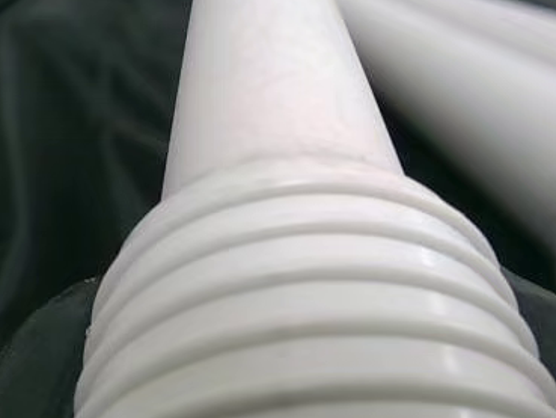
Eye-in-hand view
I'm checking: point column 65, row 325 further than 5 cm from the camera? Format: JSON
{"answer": true}
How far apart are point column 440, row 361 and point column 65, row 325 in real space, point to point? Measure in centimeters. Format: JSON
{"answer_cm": 4.2}
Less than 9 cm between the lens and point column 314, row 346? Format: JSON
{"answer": true}
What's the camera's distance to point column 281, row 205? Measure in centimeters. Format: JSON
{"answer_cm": 6.4}
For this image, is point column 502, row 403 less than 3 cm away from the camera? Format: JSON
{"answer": false}
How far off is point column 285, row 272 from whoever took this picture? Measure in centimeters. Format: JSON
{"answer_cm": 6.4}
